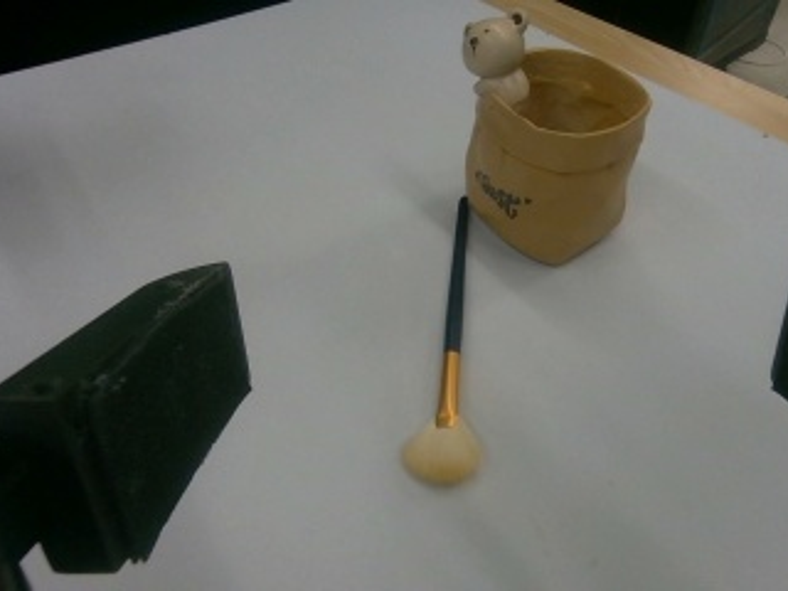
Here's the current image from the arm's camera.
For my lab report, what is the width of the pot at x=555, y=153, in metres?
Approx. 0.073 metres.
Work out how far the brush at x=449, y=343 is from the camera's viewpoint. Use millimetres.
Approx. 234 millimetres.
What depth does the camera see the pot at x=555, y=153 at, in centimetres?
Approx. 22.1 centimetres.
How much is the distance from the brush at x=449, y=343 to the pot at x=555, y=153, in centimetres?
Approx. 9.2 centimetres.
